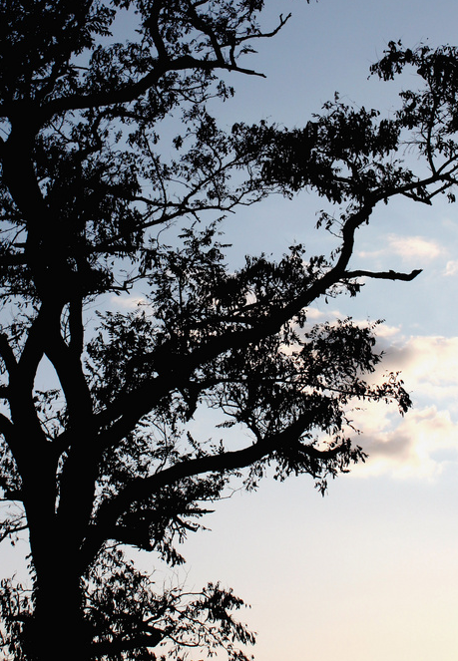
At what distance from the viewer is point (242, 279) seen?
14752mm

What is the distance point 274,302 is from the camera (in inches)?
571

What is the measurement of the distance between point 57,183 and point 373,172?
536cm

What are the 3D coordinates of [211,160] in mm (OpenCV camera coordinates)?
(-329, -3151, 15990)

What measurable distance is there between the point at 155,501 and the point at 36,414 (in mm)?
2428

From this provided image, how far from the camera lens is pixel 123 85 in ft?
52.9

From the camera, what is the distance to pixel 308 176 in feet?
48.5

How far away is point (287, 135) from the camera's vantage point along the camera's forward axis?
50.3 ft

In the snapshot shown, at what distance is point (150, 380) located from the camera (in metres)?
13.8

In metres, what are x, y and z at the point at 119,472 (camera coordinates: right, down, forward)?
(-1.91, 2.47, 15.38)

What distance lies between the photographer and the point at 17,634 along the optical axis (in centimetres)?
1361

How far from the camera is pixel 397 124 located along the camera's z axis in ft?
47.6

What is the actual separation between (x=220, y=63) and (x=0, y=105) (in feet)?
13.1

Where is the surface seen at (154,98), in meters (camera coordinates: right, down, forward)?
(-1.41, -4.38, 16.32)

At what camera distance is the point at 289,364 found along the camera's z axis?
1463 cm

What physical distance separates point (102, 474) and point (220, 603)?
3012 millimetres

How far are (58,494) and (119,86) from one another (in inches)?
295

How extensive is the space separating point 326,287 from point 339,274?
0.30 metres
